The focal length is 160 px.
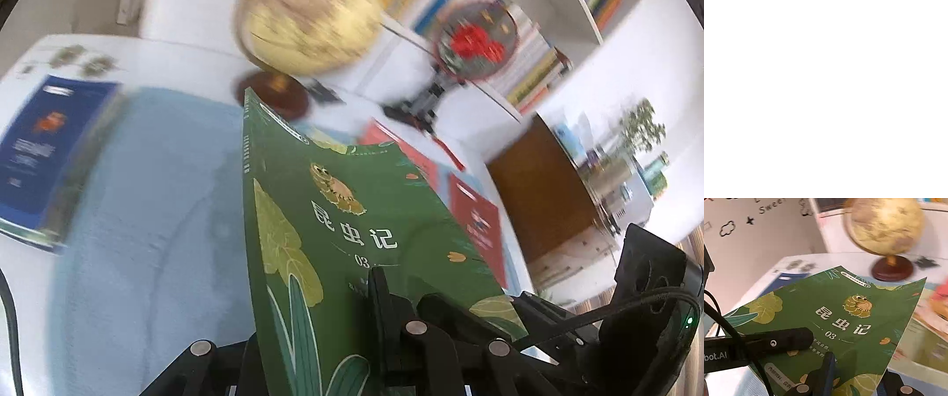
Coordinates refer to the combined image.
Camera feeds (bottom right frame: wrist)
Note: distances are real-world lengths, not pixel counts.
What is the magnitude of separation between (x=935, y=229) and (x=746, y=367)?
665 millimetres

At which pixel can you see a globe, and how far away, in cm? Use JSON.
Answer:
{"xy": [886, 221], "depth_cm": 28.7}

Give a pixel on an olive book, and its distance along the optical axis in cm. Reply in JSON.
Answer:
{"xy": [941, 357], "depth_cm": 20.1}

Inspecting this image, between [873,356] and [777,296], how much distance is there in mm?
131

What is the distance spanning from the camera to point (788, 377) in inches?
4.58

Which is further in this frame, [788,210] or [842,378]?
[788,210]

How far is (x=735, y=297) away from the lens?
1400 mm

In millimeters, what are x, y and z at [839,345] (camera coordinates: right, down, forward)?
(11, 42, 134)

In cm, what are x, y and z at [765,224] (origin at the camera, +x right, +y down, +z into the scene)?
(-67.0, -78.8, 153.1)

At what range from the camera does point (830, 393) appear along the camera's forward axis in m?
0.078

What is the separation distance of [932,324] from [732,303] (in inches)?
62.72

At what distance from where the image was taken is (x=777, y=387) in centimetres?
11.0

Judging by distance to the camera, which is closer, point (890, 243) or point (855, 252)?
point (890, 243)

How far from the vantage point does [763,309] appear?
168 mm

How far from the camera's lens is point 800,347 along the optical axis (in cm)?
13.4

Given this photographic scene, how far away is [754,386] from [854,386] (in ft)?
1.007

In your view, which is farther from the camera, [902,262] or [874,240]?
[902,262]

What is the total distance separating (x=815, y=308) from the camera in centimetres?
18.4

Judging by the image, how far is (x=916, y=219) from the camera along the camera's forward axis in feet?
0.932
